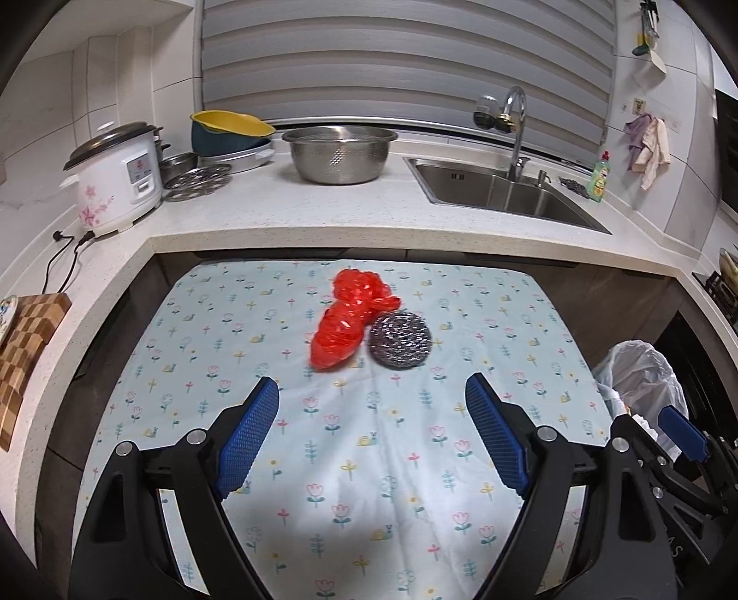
Operator: Please give distance of the surface at (397,451) from the round steel wool scourer at (400,339).
Robot: 12.3 cm.
Operator: depth from camera for the round steel wool scourer at (400,339)
Robot: 31.6 cm.
Operator: Distance of the tap at (516,142) from the lens?
Robot: 73.7 cm.
Operator: How much distance separates the camera from the steel colander at (340,153)?
Robot: 53.2 cm.
Operator: How far is the steel colander at (340,153) to the tap at (516,142)?
Robot: 61.7 cm.
Operator: Find the distance between the crumpled red plastic bag at (351,319) and the camera.
Robot: 28.9 cm.
